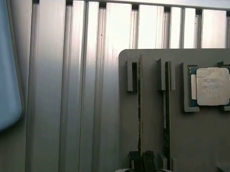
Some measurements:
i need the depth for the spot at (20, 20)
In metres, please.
0.24 m
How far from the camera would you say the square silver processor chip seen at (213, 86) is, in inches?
8 in
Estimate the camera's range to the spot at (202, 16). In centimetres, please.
24 cm
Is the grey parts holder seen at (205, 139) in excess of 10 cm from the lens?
yes
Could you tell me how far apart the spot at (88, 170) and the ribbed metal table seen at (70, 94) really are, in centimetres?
9 cm
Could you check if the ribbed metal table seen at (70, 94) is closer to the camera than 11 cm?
no
